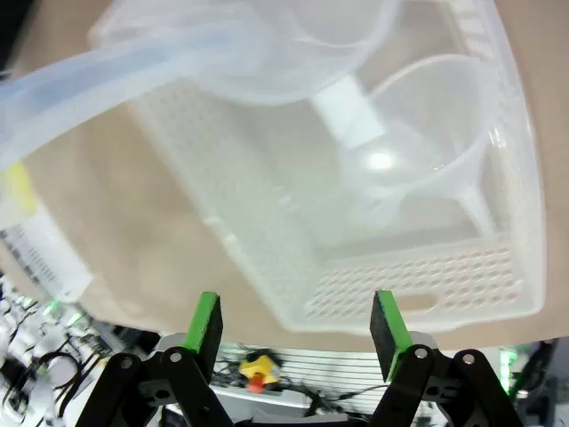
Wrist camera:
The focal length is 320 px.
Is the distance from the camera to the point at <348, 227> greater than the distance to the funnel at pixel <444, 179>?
yes
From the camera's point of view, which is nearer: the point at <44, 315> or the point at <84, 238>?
the point at <84, 238>
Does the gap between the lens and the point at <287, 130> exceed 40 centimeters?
no
